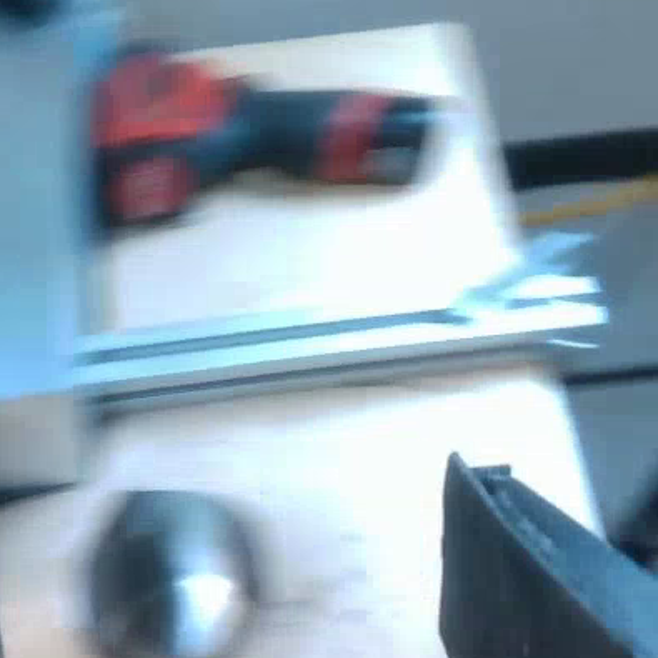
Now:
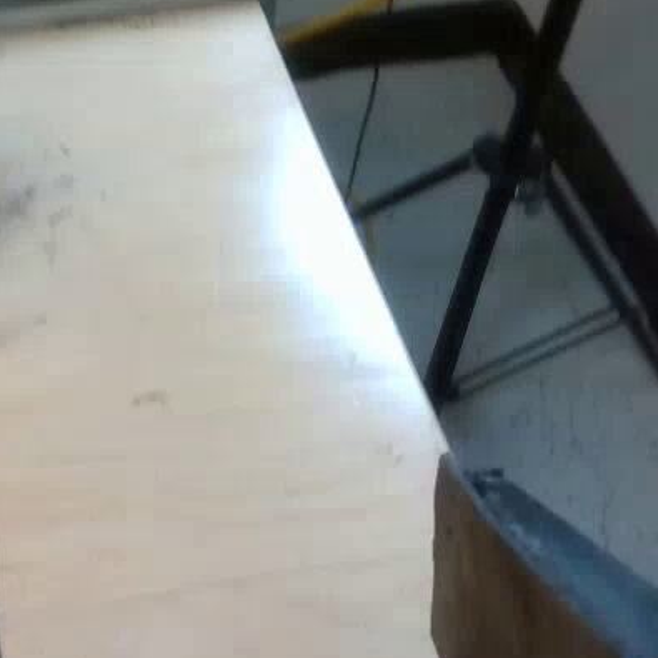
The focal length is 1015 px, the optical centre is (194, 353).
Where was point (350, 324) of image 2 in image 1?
out of view
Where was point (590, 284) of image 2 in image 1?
out of view
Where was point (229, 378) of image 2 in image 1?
out of view
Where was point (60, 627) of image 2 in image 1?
out of view
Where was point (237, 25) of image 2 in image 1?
[523, 396]
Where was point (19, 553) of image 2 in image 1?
out of view
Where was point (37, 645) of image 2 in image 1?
out of view
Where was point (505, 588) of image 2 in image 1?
on the gripper
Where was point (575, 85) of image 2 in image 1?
out of view
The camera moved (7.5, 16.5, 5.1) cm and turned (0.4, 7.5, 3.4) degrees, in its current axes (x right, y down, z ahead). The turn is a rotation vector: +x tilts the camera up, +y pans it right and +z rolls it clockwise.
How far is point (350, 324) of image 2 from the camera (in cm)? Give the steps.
Same point in image 1: out of view, so can't triangulate
Estimated depth ≈ 35.6 cm
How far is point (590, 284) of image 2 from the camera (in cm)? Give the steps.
Same point in image 1: out of view, so can't triangulate
Estimated depth ≈ 130.3 cm
